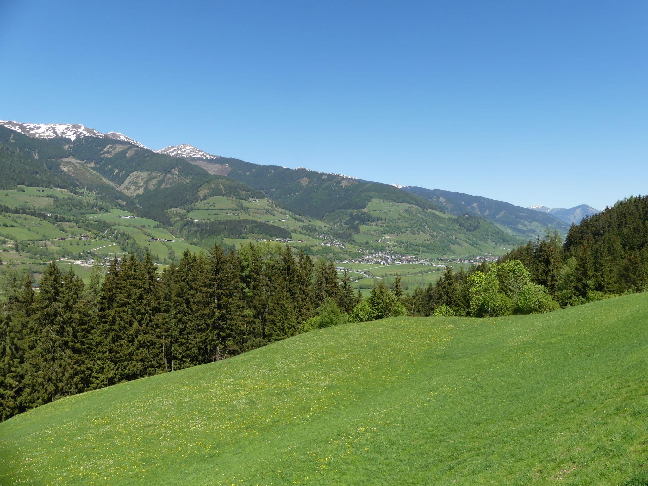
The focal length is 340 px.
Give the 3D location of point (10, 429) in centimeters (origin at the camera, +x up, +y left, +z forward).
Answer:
(-2105, 3543, 3881)

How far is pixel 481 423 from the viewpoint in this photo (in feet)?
81.4

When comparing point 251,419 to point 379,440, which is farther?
point 251,419

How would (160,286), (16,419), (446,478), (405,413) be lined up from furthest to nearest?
(160,286) > (16,419) > (405,413) > (446,478)

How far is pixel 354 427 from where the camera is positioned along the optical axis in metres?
27.9

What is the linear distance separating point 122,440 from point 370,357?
96.1ft

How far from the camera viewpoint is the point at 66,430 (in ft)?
110

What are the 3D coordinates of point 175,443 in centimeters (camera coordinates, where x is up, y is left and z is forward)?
(-1679, 1243, 2880)

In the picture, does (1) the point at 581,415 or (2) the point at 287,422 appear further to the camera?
(2) the point at 287,422

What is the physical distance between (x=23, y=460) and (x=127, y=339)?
33.8 m

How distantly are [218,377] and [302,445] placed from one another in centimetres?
2215

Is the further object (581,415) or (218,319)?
(218,319)

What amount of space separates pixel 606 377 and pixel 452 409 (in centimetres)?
1118

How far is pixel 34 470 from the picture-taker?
26156mm

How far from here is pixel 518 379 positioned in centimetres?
3162

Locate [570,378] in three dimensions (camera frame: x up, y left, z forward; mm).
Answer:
(-10945, -19982, 27781)

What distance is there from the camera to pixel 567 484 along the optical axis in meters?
13.1

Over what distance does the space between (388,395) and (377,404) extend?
9.00 feet

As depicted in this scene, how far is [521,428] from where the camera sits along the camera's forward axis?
21156 millimetres

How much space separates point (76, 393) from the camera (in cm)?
5653

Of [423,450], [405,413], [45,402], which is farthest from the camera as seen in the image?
[45,402]

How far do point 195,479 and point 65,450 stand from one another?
46.6ft

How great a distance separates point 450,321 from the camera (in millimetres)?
61500
